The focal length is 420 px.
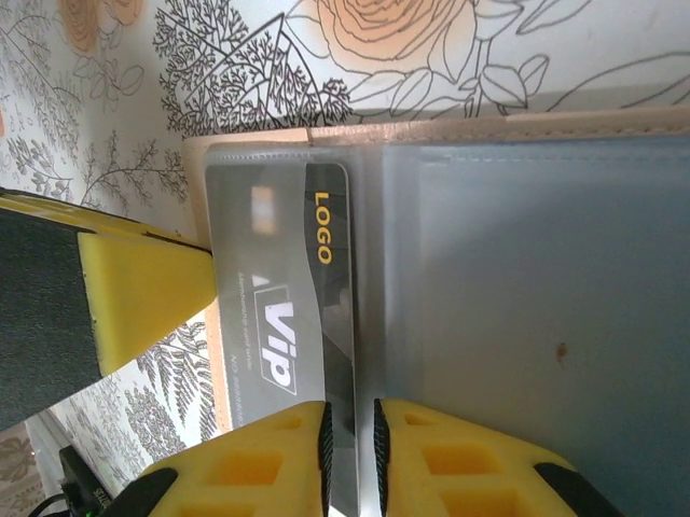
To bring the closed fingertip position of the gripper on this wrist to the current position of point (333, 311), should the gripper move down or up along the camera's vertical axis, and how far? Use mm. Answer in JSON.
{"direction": "up", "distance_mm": 24}

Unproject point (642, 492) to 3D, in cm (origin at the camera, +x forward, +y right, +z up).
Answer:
(6.0, 4.3, -3.4)

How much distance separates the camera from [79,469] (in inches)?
14.27

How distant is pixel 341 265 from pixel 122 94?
12.2 cm

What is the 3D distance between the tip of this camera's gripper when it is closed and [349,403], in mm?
4

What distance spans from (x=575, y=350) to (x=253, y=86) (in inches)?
3.66

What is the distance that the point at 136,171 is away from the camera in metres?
0.162

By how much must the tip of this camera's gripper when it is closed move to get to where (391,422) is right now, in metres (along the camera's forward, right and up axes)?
(-0.016, 0.007, 0.005)

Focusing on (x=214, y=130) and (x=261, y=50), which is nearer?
(x=261, y=50)

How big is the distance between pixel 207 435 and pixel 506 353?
0.152 meters

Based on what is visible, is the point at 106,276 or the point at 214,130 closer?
the point at 106,276

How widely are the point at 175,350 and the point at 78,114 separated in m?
0.115

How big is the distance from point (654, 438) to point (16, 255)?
12.4 centimetres

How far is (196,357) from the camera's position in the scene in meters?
0.166

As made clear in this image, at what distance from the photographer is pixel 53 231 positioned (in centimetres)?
9.4

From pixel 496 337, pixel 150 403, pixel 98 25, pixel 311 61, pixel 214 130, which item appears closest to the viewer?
pixel 496 337

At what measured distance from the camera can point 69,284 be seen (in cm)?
9.7

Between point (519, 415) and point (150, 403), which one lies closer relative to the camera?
point (519, 415)

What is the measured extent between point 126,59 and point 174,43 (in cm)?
3.4

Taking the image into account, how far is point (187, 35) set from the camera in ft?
0.394

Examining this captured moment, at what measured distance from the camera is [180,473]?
0.061 meters

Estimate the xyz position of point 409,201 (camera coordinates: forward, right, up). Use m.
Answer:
(0.076, 0.011, 0.010)

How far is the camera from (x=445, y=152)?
71 mm

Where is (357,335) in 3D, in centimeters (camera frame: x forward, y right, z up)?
(9.1, 0.2, -1.7)

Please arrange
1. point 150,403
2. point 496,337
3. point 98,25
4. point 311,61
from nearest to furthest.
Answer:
point 496,337 → point 311,61 → point 98,25 → point 150,403

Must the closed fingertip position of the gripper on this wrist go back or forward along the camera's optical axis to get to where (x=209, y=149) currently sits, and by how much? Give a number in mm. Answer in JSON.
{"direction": "forward", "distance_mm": 25}

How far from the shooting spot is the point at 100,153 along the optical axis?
7.10 inches
